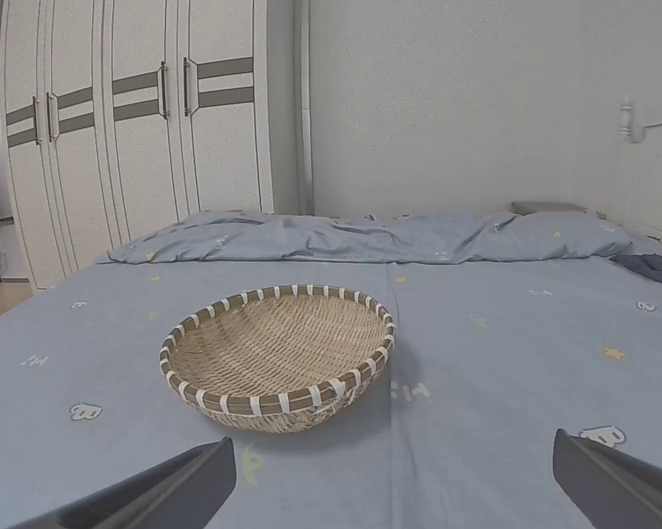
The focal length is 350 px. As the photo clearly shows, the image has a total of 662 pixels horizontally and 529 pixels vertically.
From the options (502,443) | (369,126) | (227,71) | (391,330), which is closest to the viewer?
(502,443)

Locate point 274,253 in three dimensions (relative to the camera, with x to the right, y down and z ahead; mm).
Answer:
(-150, -31, 939)

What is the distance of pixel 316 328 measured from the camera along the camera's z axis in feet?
1.72

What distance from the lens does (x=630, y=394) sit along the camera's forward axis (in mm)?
320

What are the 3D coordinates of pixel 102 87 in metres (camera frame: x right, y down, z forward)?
(-1.056, -0.785, 1.366)

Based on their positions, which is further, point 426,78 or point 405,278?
point 426,78

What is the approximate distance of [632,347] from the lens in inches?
16.07

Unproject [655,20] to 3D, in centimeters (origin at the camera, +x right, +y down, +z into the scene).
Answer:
(121.7, -99.3, 81.7)

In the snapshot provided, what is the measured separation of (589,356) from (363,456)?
36.2 centimetres

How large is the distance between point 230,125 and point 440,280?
1090 mm

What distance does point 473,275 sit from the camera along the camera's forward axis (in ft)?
2.48

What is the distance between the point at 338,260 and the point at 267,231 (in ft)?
0.79

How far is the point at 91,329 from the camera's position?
0.61m

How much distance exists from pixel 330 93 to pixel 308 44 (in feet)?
0.96

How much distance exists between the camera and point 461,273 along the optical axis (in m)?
0.78

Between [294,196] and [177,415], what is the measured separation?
1520 millimetres

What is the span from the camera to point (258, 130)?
136.9cm

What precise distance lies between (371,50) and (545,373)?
1796mm

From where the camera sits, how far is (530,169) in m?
1.74

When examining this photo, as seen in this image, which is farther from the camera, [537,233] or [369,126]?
[369,126]

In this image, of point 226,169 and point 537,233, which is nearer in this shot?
point 537,233

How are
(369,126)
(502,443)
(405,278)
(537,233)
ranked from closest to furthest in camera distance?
1. (502,443)
2. (405,278)
3. (537,233)
4. (369,126)

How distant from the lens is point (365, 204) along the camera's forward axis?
192.4cm
